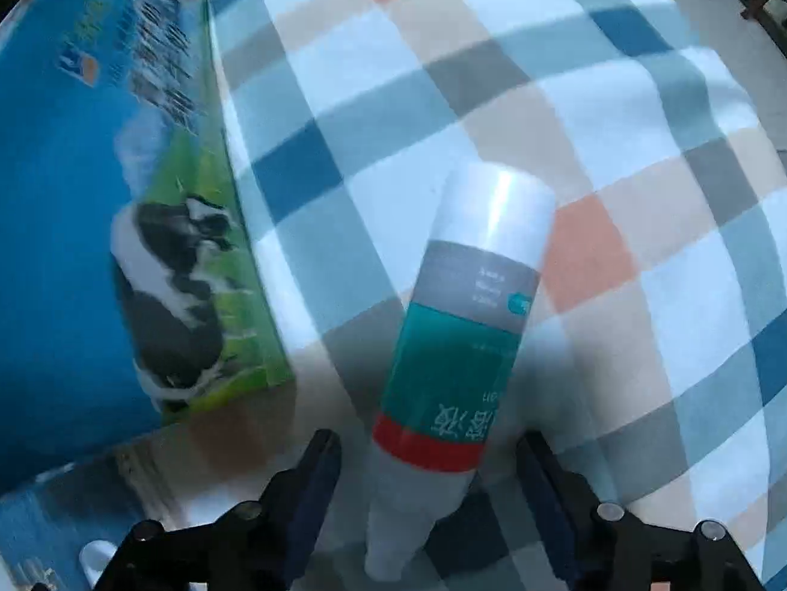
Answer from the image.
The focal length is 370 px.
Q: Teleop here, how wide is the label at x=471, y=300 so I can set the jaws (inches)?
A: 1.3 in
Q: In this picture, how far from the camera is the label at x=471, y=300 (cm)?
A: 9.5 cm
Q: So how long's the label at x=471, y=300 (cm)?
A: 6.1 cm
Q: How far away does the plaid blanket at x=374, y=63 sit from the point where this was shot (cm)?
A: 11.8 cm
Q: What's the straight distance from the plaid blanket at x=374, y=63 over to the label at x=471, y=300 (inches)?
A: 4.3 in
